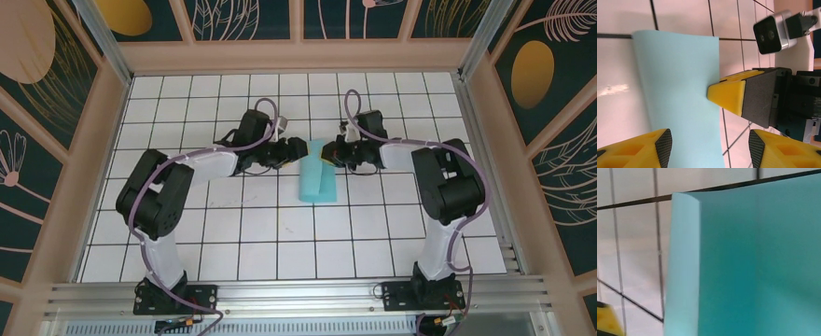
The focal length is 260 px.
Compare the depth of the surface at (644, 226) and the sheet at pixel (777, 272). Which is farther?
the surface at (644, 226)

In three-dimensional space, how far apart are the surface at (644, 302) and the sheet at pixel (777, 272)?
approx. 16 cm

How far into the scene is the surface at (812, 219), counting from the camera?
approx. 10 cm

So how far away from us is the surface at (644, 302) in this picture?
approx. 24 cm

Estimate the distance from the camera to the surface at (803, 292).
approx. 11 cm

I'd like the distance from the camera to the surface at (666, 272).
approx. 20 cm

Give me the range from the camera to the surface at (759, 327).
approx. 13 cm

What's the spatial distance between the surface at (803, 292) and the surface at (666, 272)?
approx. 12 cm

